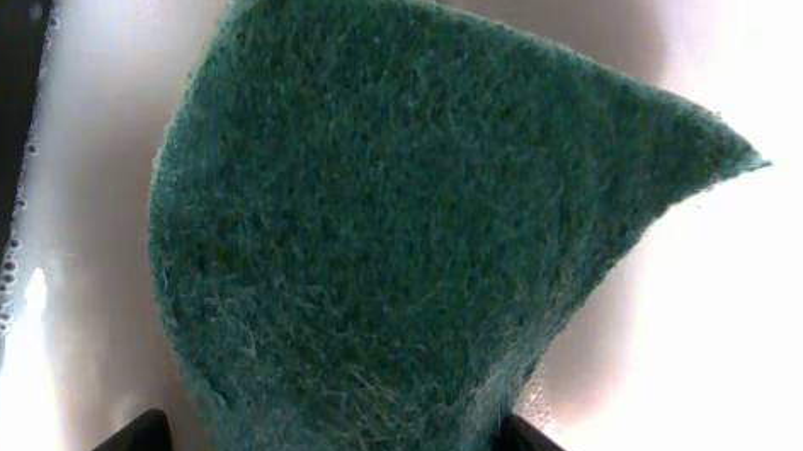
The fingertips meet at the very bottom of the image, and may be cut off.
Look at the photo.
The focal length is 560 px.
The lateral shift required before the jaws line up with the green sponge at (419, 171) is 1 cm to the right.
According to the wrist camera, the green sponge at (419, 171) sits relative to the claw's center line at 5 cm up.
